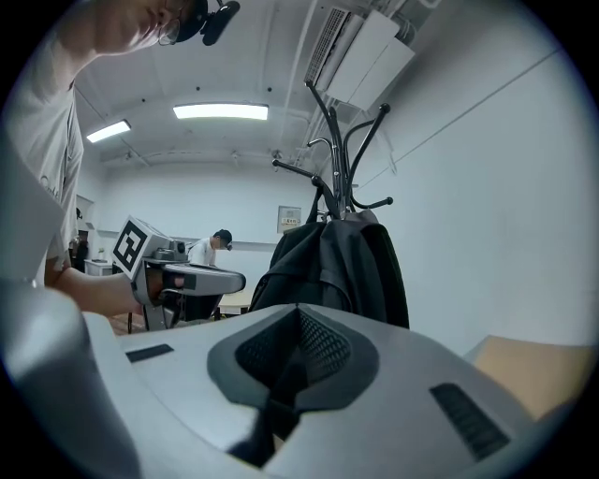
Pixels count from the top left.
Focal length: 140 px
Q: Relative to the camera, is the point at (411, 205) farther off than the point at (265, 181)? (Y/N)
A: N.
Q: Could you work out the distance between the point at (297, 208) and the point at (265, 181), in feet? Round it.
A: The 3D distance between the point at (297, 208) and the point at (265, 181) comes to 3 ft.
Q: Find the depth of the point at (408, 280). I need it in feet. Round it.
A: The scene depth at the point at (408, 280) is 3 ft.
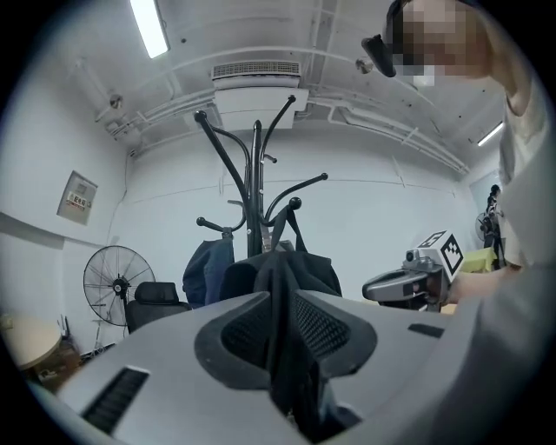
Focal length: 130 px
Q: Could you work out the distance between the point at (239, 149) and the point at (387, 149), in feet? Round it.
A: The 3D distance between the point at (239, 149) and the point at (387, 149) comes to 8 ft.
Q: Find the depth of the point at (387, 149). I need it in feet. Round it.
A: The scene depth at the point at (387, 149) is 6 ft.
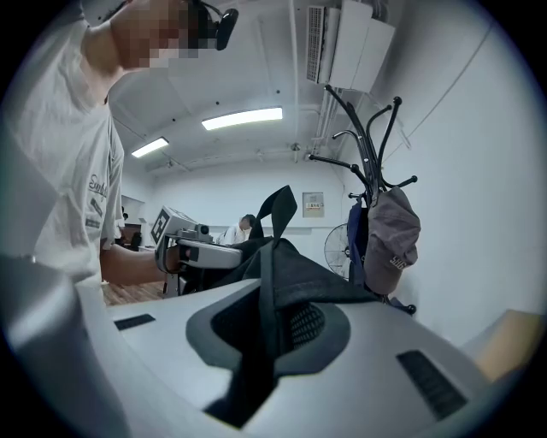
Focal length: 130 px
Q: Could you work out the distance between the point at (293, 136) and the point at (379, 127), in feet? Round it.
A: The 3D distance between the point at (293, 136) and the point at (379, 127) comes to 5 ft.
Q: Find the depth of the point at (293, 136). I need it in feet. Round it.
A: The scene depth at the point at (293, 136) is 7 ft.
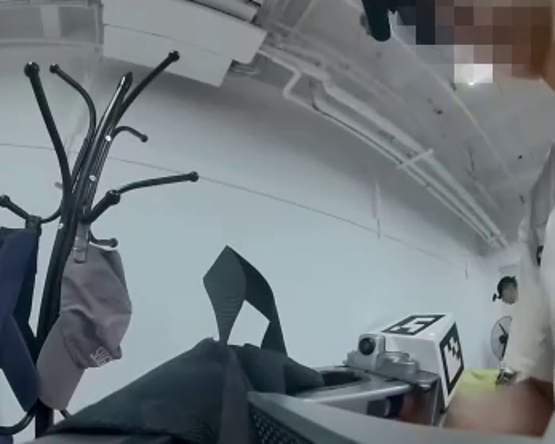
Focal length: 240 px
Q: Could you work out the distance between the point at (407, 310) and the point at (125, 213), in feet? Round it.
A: The 3D distance between the point at (407, 310) and the point at (125, 213) comes to 9 ft.
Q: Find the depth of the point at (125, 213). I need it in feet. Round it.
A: The scene depth at the point at (125, 213) is 4 ft.
